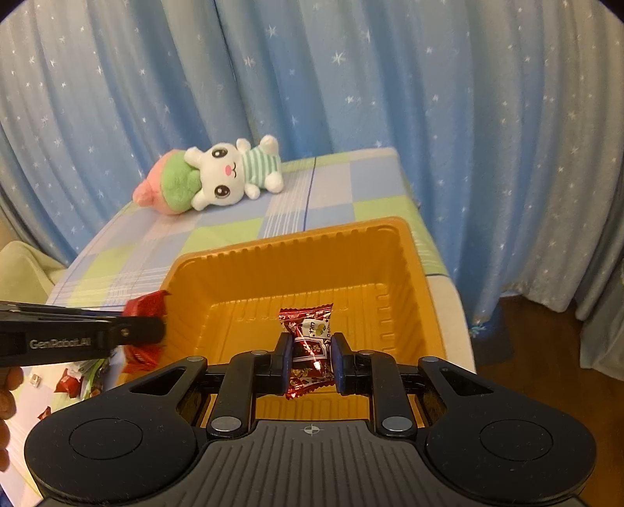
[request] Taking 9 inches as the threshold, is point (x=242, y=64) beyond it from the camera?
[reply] yes
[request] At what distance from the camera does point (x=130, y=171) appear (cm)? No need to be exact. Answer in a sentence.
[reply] Along the camera's viewing axis, point (x=130, y=171) is 77 centimetres out.
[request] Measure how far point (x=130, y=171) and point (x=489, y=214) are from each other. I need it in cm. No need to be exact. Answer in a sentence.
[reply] In the real scene, point (x=130, y=171) and point (x=489, y=214) are separated by 111 centimetres, point to point.
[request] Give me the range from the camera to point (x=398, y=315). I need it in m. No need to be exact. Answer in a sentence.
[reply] In this image, the depth of point (x=398, y=315) is roughly 0.26 metres.
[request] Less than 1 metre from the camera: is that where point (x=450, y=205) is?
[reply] yes
